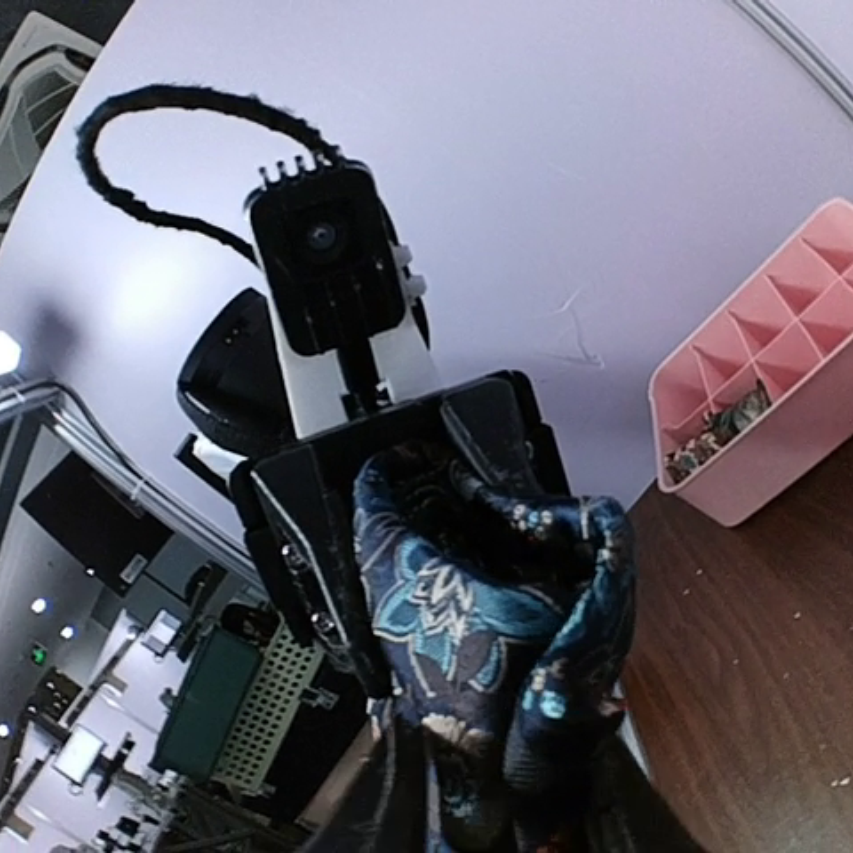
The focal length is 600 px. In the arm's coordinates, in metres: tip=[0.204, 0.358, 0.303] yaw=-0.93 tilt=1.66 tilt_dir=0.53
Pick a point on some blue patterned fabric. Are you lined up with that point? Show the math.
Blue patterned fabric: pixel (498, 594)
Spot straight below the gripper: (498, 745)
Gap right in the image: about 0.024 m
Gap up in the image: about -0.001 m
Image right, in the arm's axes = (cos(yaw), sin(yaw)) = (cos(-0.93), sin(-0.93)) = (0.598, -0.802)
Image up, in the arm's axes = (-sin(yaw), cos(yaw)) = (0.802, 0.598)
Move = gap right * image right + gap up * image up = 0.024 * (0.598, -0.802) + (-0.001) * (0.802, 0.598) = (0.014, -0.020) m
Goal = tip + move = (0.204, 0.358) + (0.014, -0.020) = (0.218, 0.338) m
Distance to move = sqrt(0.014^2 + (-0.020)^2) = 0.024 m
Lined up (within 0.02 m)? 0.024 >= 0.02, so no
